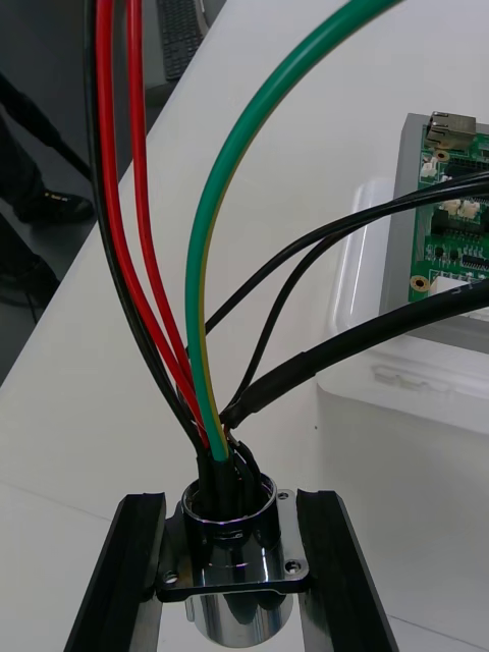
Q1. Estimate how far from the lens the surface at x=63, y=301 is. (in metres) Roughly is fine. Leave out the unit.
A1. 0.37

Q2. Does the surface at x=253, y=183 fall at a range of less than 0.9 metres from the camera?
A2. yes

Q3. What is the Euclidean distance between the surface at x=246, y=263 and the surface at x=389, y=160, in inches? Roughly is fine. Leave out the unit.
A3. 9

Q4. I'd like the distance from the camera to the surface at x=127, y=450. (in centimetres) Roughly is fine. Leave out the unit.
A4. 31

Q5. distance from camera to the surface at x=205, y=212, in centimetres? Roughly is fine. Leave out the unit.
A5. 8

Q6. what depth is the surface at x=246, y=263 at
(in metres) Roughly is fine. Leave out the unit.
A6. 0.39

